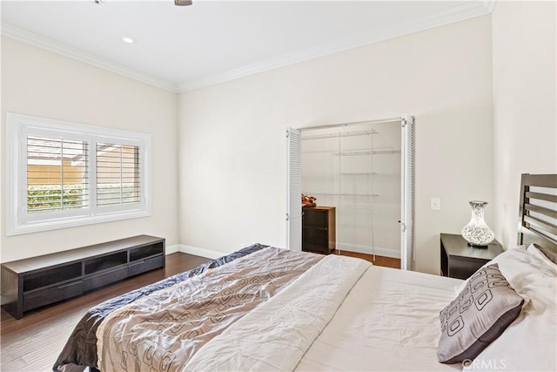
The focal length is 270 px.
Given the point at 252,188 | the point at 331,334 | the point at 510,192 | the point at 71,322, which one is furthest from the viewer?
the point at 252,188

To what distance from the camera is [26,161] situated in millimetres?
3174

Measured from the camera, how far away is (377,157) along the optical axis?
454 cm

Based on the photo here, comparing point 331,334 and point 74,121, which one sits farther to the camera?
point 74,121

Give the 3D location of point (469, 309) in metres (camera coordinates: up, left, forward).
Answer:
(-0.51, -0.79, 1.13)

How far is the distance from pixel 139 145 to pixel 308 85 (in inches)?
112

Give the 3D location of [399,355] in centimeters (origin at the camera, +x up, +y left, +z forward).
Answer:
(-70, -50, 113)

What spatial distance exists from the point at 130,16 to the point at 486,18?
142 inches

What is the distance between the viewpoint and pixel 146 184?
4.51 metres

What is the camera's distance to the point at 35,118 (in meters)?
3.21

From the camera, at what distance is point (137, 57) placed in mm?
3820

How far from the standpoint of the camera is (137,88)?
14.2 feet

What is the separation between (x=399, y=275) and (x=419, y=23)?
106 inches

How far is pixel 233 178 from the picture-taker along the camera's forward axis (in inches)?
172

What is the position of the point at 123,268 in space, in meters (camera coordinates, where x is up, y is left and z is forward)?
(-1.09, 2.05, 3.59)

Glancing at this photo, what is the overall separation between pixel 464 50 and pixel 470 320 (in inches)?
110

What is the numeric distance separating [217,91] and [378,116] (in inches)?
104

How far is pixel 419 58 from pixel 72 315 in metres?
4.54

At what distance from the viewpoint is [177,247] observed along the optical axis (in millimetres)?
5027

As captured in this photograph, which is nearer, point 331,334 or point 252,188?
point 331,334

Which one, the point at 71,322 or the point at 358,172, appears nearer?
the point at 71,322

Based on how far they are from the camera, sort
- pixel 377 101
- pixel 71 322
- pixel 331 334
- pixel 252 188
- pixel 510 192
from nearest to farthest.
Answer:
pixel 331 334 → pixel 510 192 → pixel 71 322 → pixel 377 101 → pixel 252 188

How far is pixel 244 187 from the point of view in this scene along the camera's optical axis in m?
4.25
